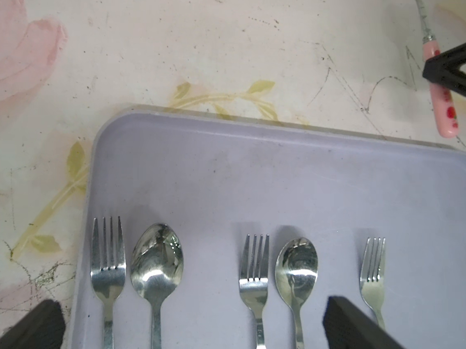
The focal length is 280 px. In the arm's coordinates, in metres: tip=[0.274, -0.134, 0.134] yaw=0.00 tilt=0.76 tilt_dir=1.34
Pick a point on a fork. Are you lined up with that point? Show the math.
Fork: pixel (106, 255)
Where the gripper would land if lowered vertically: (164, 276)
Error right in the image ~ -0.040 m
Error up in the image ~ 0.013 m
Image right, in the arm's axes = (cos(yaw), sin(yaw)) = (cos(0.00), sin(0.00)) = (1.000, 0.000)
Image up, in the arm's axes = (-sin(yaw), cos(yaw)) = (0.000, 1.000)
Move = error right * image right + error up * image up = -0.040 * (1.000, 0.000) + 0.013 * (0.000, 1.000) = (-0.040, 0.013) m
New position = tip + move = (0.274, -0.134) + (-0.040, 0.013) = (0.234, -0.121) m
Length of the move = sqrt((-0.040)**2 + 0.013**2) = 0.042 m
Lined up (within 0.02 m)? 0.042 >= 0.02, so no
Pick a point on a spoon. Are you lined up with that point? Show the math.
Spoon: pixel (156, 272)
Where the gripper would land if lowered vertically: (164, 276)
Error right in the image ~ -0.006 m
Error up in the image ~ 0.003 m
Image right, in the arm's axes = (cos(yaw), sin(yaw)) = (cos(0.00), sin(0.00)) = (1.000, 0.000)
Image up, in the arm's axes = (-sin(yaw), cos(yaw)) = (0.000, 1.000)
Move = error right * image right + error up * image up = -0.006 * (1.000, 0.000) + 0.003 * (0.000, 1.000) = (-0.006, 0.003) m
New position = tip + move = (0.274, -0.134) + (-0.006, 0.003) = (0.268, -0.131) m
Length of the move = sqrt((-0.006)**2 + 0.003**2) = 0.007 m
Lined up (within 0.02 m)? 0.007 < 0.02, so yes
